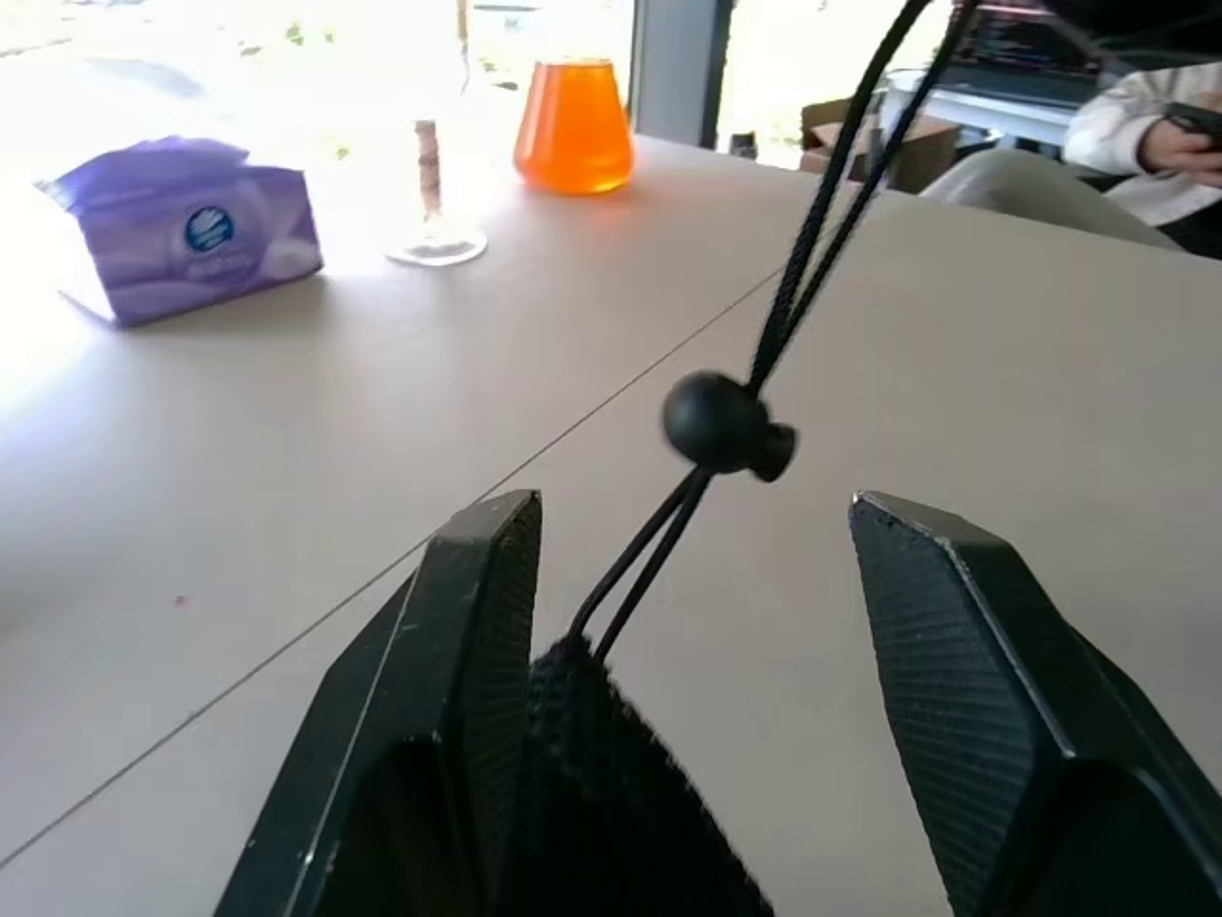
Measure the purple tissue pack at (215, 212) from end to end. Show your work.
True span ~ 12.0 cm
Opposite edges: (59, 256), (304, 188)
Span in the image = sqrt((304 - 59)**2 + (256 - 188)**2) = 254 px
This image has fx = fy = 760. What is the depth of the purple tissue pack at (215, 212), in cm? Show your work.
Distance = focal length * true span / span in the image = 760 * 12.0 / 254 = 35.9 cm
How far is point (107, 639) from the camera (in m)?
0.22
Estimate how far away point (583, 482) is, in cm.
28.9
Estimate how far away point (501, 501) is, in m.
0.10
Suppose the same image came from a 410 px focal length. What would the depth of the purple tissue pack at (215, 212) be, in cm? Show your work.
Distance = focal length * true span / span in the image = 410 * 12.0 / 254 = 19.4 cm
